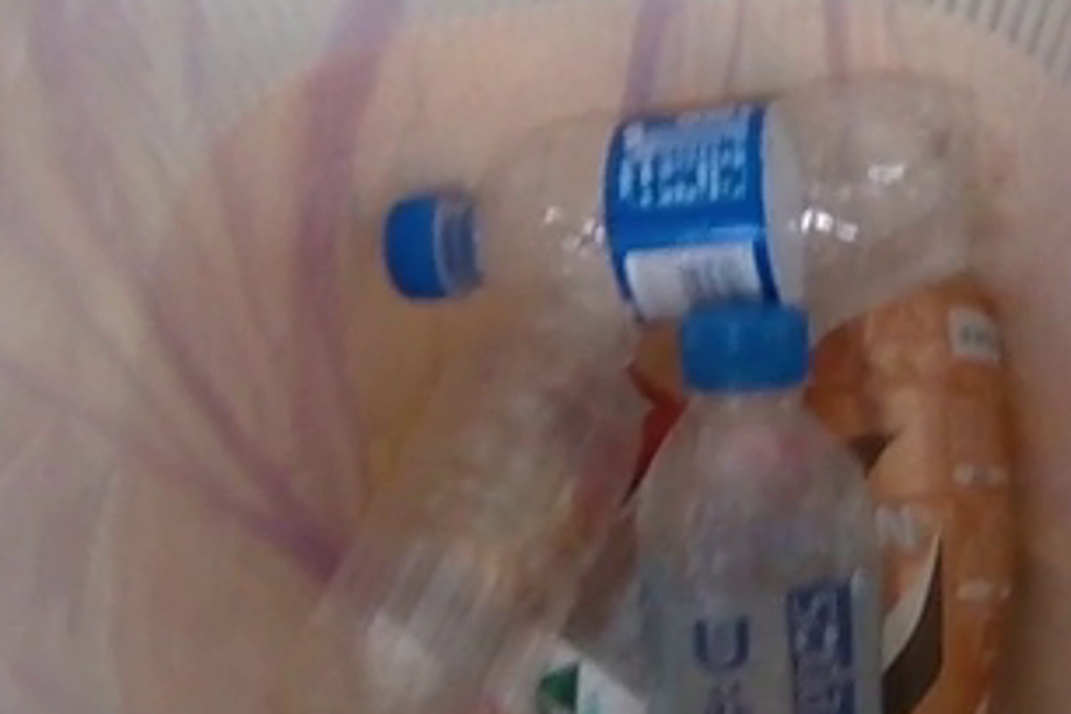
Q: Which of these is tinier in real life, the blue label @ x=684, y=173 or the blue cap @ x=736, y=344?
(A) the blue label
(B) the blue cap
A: B
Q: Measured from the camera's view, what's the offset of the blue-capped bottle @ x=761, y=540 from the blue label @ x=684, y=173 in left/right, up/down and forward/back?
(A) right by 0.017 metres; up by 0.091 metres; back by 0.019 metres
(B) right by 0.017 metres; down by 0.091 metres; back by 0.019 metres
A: B
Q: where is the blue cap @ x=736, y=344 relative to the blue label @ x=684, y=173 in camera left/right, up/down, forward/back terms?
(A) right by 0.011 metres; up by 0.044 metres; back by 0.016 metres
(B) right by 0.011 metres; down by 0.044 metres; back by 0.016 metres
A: B
